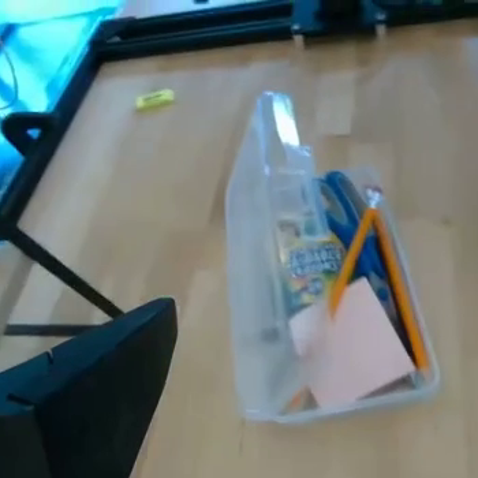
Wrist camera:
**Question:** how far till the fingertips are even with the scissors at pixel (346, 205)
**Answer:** 279 millimetres along the approach axis.

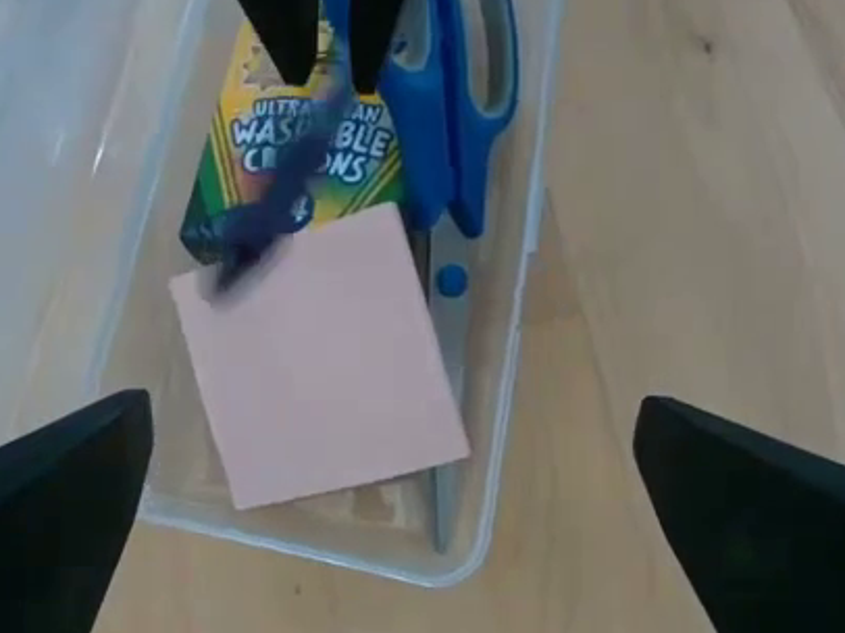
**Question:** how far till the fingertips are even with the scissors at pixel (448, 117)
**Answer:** 105 millimetres along the approach axis.

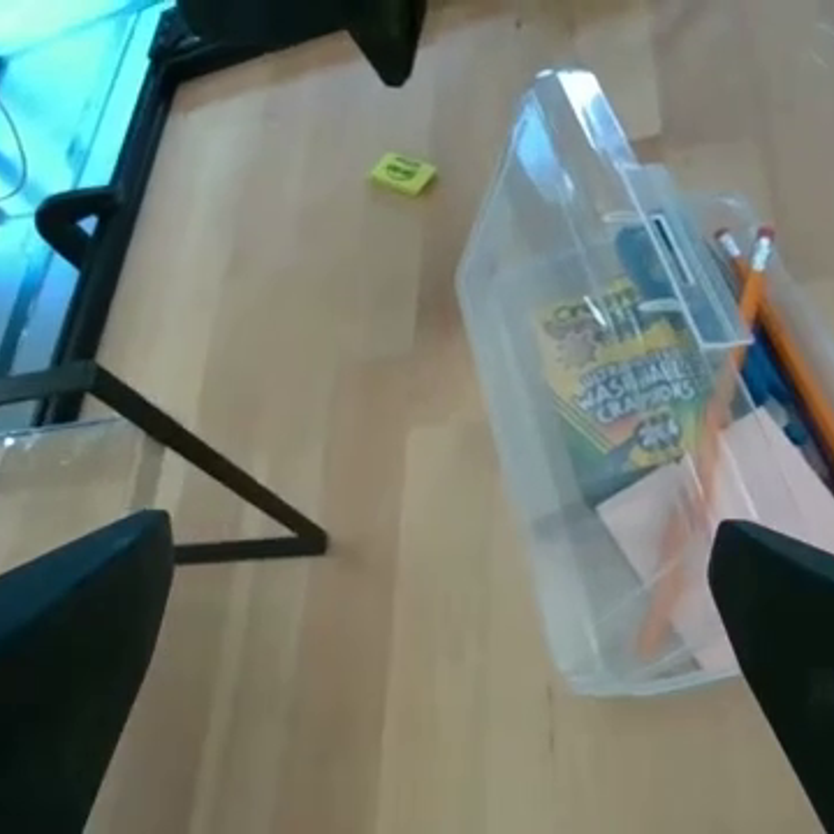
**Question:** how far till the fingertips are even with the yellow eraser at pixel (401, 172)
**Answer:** 420 millimetres along the approach axis.

